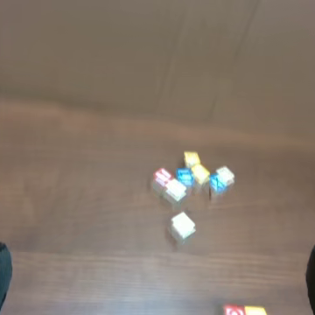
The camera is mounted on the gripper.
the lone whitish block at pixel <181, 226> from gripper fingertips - 370mm
